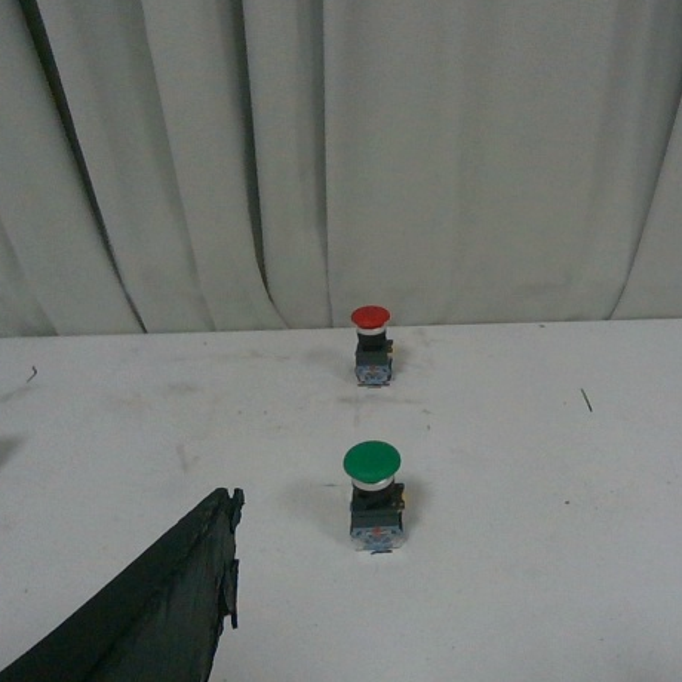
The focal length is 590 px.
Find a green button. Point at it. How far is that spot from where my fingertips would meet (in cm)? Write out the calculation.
Where the fingertips would meet: at (452, 491), depth: about 10.0 cm
Green button: at (372, 461), depth: about 39.0 cm
Forward = object depth - fingertip depth = 39.0 - 10.0 = 29.0 cm
Right of the fingertips: about -3.0 cm
Down from the fingertips: about 4.5 cm
Total distance = sqrt(forward^2 + right^2 + down^2) = sqrt(29.0^2 + (-3.0)^2 + 4.5^2) = 29.5 cm
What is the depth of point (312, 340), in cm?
69.4
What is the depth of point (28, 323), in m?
0.72
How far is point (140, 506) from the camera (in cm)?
46.9
